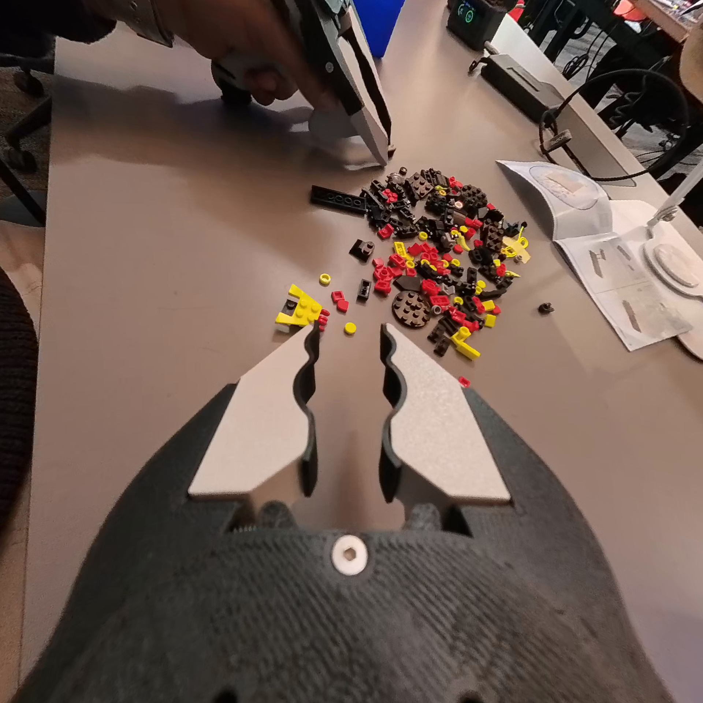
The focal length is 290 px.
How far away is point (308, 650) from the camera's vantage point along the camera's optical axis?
4.0cm

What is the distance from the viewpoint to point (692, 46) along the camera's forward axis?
263mm

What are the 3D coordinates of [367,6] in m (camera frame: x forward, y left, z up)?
(0.338, -0.019, 0.395)

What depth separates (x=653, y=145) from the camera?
203.6 cm

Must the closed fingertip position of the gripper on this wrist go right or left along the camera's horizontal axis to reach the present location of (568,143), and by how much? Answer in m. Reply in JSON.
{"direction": "right", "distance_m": 0.327}

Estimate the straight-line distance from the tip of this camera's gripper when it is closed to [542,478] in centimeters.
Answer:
10.5

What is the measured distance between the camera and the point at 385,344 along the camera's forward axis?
0.126 metres

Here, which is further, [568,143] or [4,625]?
[568,143]

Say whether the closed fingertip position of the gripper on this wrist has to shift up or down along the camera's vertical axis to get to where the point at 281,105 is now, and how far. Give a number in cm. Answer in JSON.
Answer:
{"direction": "up", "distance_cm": 23.1}

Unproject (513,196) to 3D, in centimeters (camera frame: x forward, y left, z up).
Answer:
(33.9, -18.6, 17.9)

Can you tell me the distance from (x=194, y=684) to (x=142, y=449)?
0.451 ft

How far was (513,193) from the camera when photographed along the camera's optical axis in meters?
0.342

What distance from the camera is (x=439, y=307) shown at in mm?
230

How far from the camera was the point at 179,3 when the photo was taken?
0.195 m

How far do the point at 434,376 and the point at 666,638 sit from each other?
0.799 feet

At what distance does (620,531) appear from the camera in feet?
0.651

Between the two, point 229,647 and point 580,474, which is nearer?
point 229,647

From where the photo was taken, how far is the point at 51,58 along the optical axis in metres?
0.957

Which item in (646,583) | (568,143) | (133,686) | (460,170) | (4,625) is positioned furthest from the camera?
(568,143)

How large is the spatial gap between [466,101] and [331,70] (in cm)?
30.1

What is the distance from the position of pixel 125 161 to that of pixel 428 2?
655 millimetres

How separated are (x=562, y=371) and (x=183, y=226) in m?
0.313

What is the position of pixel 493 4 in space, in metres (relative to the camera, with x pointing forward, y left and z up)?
(0.454, -0.218, 0.534)

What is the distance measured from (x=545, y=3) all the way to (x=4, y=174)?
9.217 feet

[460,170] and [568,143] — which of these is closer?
[460,170]

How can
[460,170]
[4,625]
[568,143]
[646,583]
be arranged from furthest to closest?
1. [568,143]
2. [460,170]
3. [646,583]
4. [4,625]

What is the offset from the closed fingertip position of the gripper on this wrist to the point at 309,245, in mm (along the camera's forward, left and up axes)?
(77, 33, 68)
